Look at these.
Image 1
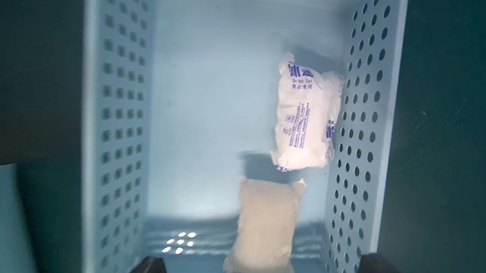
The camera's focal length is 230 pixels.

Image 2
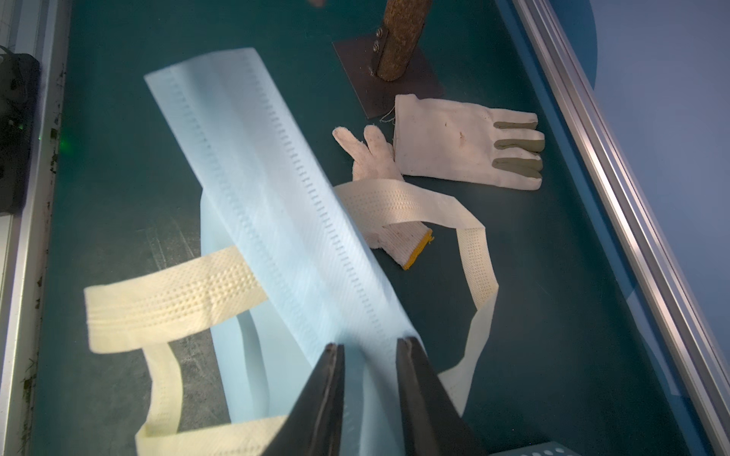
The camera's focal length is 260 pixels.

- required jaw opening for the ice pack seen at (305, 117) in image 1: 60 millimeters
